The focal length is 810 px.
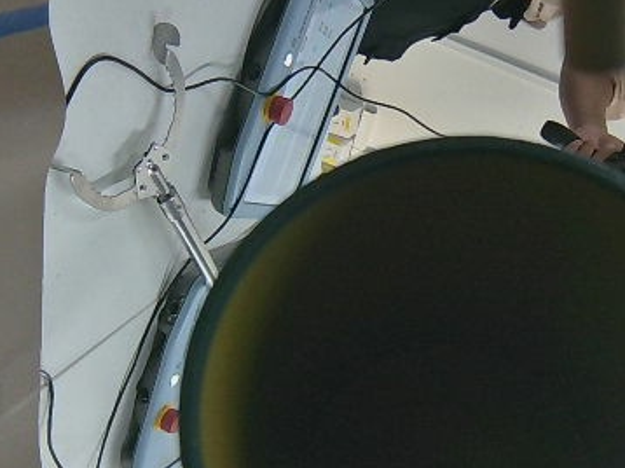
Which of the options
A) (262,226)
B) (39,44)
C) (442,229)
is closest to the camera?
(262,226)

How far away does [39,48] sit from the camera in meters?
0.402

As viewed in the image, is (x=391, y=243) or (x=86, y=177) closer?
(x=391, y=243)

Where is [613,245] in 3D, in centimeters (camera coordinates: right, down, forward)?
(4.7, 0.2, 12.3)

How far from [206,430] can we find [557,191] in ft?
0.207

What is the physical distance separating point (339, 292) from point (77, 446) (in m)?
0.778

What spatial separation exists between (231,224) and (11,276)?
531mm

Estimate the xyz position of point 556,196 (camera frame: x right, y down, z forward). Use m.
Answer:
(0.038, -0.006, 0.124)

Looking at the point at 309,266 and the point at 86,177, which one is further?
the point at 86,177

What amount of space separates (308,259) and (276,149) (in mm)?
806

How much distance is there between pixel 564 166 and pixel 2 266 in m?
0.384

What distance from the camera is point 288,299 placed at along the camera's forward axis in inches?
5.27

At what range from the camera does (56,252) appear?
0.681 metres

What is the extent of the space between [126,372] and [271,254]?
2.640 ft

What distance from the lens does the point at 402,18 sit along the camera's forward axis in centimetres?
118.3

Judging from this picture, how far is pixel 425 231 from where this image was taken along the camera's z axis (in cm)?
13.9

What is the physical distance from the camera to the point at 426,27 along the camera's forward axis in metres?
1.216

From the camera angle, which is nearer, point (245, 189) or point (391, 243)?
point (391, 243)

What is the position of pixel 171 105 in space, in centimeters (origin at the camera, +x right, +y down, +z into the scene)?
(-12.3, -11.3, 75.7)

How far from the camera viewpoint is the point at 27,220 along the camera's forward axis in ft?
1.474

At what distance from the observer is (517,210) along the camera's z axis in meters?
0.131

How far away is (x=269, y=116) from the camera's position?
0.849 metres

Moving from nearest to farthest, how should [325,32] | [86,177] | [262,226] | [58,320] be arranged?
[262,226]
[86,177]
[58,320]
[325,32]
